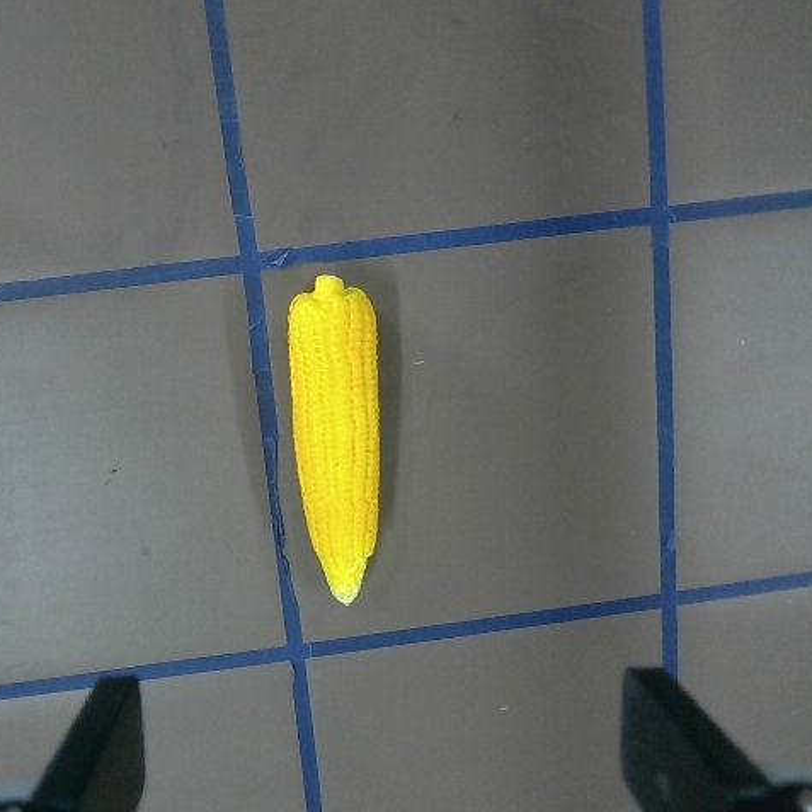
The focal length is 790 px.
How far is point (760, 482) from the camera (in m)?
0.494
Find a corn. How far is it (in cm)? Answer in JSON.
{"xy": [332, 319], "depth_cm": 41.0}
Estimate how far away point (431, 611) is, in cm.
49.5
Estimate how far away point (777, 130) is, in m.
0.452
